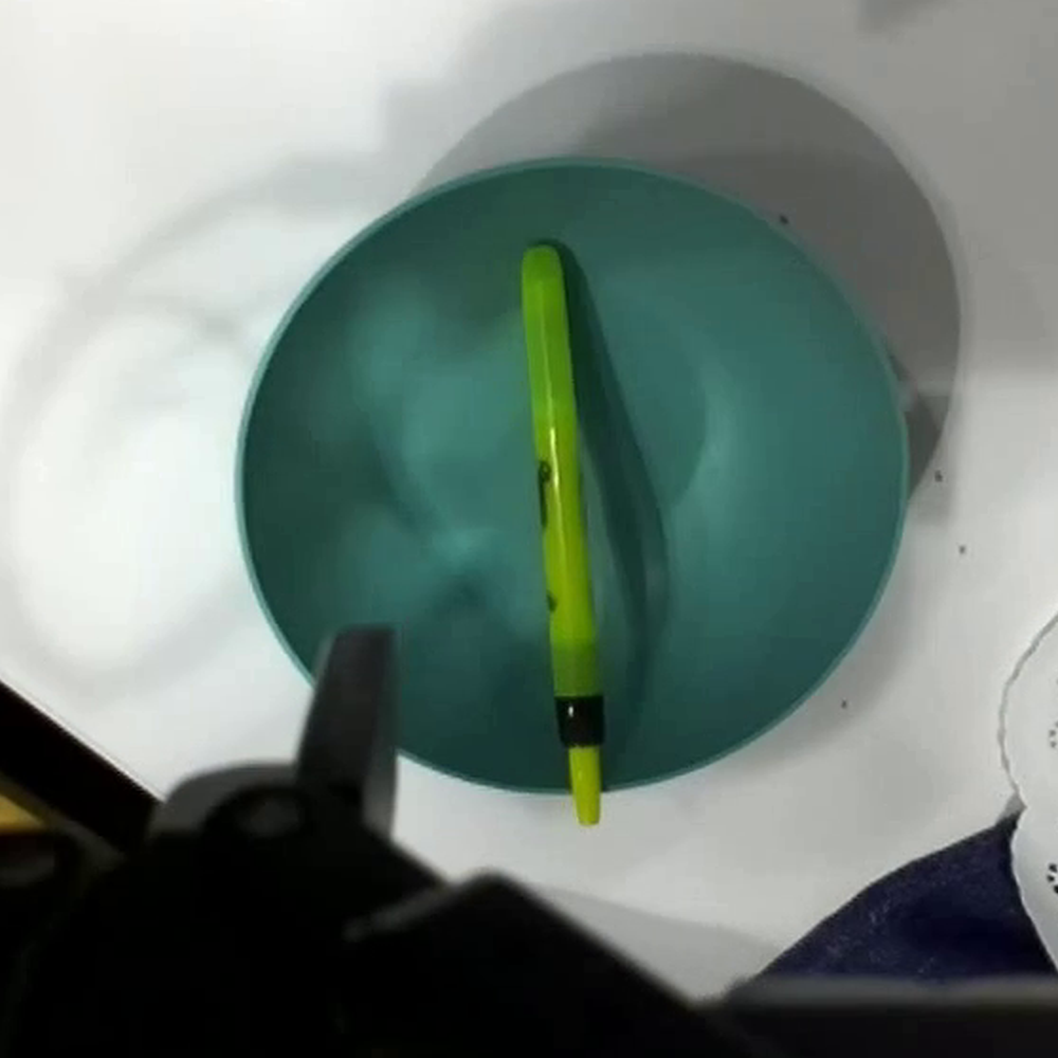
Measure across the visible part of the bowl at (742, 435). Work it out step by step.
Real size ≈ 17.0 cm
Opposite edges: (327, 266), (820, 682)
Apparent size = √((820 - 327)² + (682 - 266)²) = 645 px
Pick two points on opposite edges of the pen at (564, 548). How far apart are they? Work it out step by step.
Real size ≈ 15.7 cm
Opposite edges: (538, 245), (589, 823)
Apparent size = √((589 - 538)² + (823 - 245)²) = 580 px
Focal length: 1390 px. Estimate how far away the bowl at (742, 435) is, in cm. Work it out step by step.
Depth = focal length · real size / apparent size = 1390 · 17.0 / 645 = 36.6 cm
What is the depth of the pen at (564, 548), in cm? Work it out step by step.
Depth = focal length · real size / apparent size = 1390 · 15.7 / 580 = 37.6 cm
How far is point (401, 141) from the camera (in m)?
0.378
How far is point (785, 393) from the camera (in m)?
0.389
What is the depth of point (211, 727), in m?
0.433
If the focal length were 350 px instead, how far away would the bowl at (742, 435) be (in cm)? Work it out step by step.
Depth = focal length · real size / apparent size = 350 · 17.0 / 645 = 9.2 cm
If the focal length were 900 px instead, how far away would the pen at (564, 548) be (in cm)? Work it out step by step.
Depth = focal length · real size / apparent size = 900 · 15.7 / 580 = 24.4 cm
